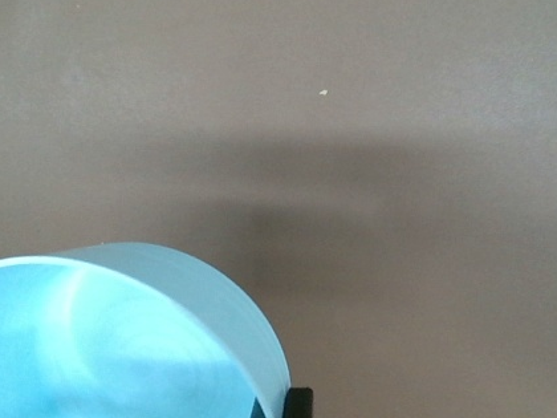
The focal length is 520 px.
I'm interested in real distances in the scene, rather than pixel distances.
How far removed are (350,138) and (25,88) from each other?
0.909 ft

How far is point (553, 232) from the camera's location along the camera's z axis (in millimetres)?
331

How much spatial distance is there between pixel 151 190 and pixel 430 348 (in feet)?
0.818

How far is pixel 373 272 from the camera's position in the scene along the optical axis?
1.226 ft

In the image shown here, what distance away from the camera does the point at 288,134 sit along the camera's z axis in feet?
1.245

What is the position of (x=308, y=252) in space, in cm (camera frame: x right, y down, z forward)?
(2.3, 3.3, 38.8)

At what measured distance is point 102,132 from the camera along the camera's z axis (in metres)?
0.428

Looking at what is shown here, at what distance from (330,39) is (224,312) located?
269mm

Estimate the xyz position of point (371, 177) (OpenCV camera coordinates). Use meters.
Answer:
(0.067, -0.023, 0.364)

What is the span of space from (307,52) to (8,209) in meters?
0.299

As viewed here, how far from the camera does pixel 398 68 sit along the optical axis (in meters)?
0.348

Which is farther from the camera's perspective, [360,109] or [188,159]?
[188,159]

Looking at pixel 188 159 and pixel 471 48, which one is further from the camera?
pixel 188 159

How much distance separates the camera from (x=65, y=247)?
0.458m

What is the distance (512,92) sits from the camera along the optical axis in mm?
327

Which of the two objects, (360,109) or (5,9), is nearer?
(360,109)

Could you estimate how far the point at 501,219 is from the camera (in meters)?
0.340
